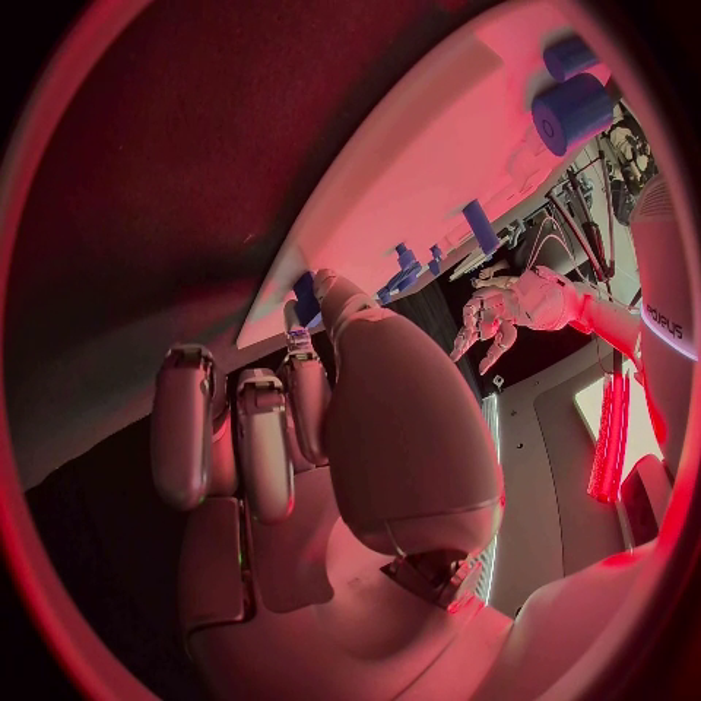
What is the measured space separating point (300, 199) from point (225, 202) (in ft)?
0.106

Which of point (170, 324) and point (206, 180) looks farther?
point (170, 324)

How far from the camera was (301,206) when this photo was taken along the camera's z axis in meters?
0.079

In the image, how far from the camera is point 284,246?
92 millimetres

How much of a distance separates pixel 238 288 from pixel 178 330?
46mm

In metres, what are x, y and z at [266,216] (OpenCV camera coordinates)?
(-0.034, -0.046, 0.072)

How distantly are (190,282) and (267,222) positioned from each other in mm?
44

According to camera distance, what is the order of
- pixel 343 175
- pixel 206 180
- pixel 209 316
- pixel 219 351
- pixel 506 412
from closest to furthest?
1. pixel 206 180
2. pixel 343 175
3. pixel 209 316
4. pixel 219 351
5. pixel 506 412

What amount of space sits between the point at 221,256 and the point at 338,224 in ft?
0.190

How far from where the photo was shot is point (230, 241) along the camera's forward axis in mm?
71

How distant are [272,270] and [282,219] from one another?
0.029 metres

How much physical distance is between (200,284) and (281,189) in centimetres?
5.5

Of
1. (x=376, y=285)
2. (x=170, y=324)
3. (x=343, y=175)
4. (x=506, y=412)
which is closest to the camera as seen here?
(x=343, y=175)

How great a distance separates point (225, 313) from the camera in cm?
11.7

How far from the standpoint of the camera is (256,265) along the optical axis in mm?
97

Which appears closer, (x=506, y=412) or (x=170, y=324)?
(x=170, y=324)

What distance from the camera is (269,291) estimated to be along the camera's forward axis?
11.8cm

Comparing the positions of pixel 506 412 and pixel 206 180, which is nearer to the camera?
pixel 206 180

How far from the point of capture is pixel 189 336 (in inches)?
4.25

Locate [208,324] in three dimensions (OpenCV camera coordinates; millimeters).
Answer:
(-94, -14, 114)

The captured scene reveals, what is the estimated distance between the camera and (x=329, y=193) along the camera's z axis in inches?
2.77

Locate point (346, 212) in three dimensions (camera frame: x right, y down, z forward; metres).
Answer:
(0.001, -0.053, 0.086)

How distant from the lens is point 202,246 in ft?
0.205
